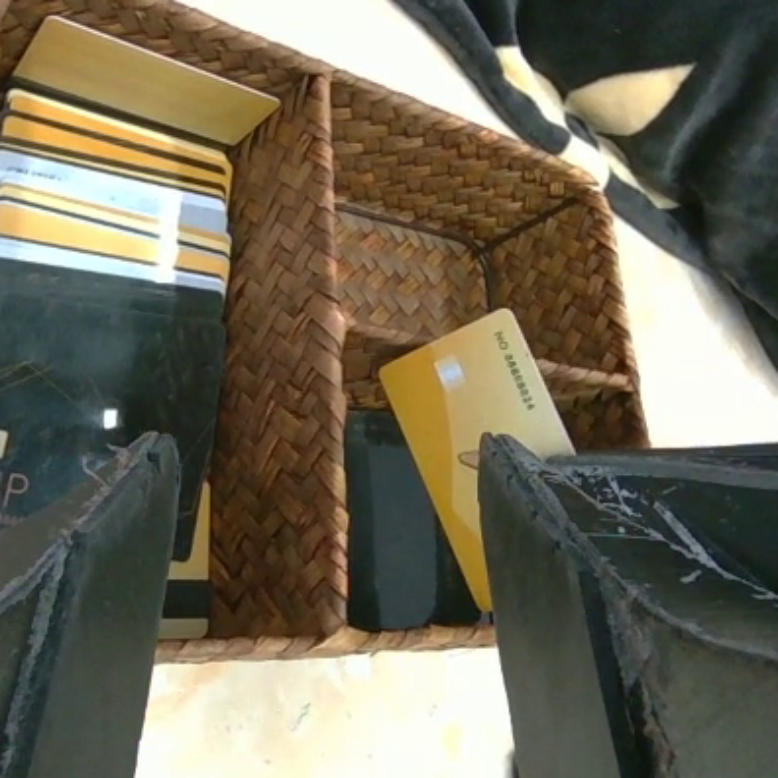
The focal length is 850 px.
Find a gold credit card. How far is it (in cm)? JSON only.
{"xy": [77, 61], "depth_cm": 27.4}
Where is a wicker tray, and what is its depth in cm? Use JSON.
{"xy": [413, 222], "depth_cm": 40.4}
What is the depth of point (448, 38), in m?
0.45
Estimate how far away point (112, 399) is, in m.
0.28
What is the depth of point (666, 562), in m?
0.09
